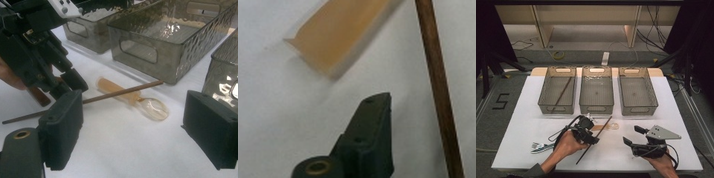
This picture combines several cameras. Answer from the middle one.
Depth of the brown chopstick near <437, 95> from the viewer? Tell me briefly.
It's about 121 mm away.
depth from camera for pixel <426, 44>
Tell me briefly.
I'd say 122 mm.
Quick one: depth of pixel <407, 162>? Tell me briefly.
I'd estimate 119 mm.
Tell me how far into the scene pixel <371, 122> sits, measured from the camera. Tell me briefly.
Estimated at 81 mm.
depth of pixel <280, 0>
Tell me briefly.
Close to 133 mm.
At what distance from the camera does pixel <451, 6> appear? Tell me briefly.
Approximately 131 mm.
